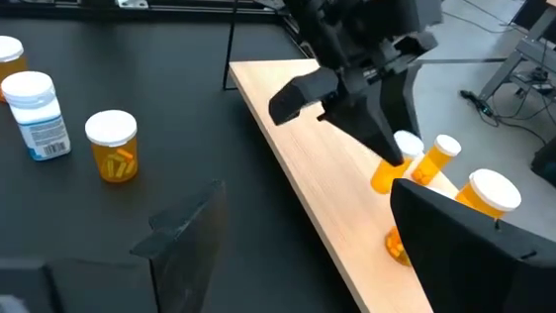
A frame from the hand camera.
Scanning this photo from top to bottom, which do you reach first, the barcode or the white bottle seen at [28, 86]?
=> the white bottle
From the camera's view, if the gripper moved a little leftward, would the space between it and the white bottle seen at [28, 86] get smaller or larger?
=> smaller
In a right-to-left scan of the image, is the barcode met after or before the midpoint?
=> after
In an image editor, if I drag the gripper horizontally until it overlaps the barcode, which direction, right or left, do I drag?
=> left
